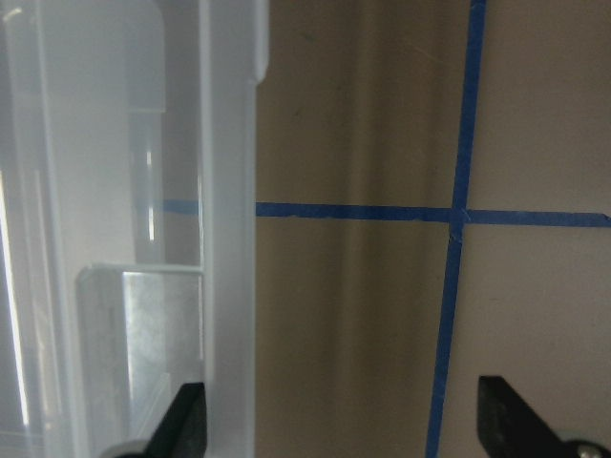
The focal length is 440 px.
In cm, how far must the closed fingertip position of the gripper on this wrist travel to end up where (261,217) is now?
17.0

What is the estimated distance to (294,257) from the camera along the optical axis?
1.035 feet

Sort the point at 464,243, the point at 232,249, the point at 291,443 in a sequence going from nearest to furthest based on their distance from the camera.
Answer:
the point at 232,249, the point at 464,243, the point at 291,443

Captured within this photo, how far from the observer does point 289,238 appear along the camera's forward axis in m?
0.313

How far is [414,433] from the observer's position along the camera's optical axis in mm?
344

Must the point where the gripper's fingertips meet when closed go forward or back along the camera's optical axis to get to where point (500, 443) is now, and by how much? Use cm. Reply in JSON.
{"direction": "back", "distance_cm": 3.1}

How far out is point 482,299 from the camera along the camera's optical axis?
1.052 feet

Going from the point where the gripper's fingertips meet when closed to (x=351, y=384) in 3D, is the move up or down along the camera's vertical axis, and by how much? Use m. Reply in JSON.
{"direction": "down", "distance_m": 0.060}

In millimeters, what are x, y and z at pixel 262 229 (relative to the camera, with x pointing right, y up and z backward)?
(-35, -2, -311)

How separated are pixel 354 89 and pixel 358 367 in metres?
0.202

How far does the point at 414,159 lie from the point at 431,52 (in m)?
0.069

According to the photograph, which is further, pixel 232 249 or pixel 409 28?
pixel 409 28

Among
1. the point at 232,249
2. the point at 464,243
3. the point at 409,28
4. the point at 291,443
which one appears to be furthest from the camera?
the point at 291,443

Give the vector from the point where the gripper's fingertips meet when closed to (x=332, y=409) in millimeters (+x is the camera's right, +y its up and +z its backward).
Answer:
(6, -82, -181)

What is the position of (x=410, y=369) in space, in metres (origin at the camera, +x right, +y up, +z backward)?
(0.074, -0.109, -0.333)

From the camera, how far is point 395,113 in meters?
0.294

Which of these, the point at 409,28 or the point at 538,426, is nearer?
the point at 538,426

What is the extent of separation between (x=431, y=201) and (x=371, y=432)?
7.33 inches

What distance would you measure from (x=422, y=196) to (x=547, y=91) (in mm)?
105

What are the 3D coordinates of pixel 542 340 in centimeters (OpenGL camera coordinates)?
(17.2, -8.5, -32.7)

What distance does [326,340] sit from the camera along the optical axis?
12.94 inches

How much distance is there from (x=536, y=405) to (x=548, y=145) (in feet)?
0.649

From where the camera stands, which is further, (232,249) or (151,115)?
(151,115)

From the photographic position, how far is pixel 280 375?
1.099 feet

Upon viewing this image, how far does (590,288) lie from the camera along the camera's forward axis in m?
0.318

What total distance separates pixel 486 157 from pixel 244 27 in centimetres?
21.1

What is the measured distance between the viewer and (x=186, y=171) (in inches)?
11.80
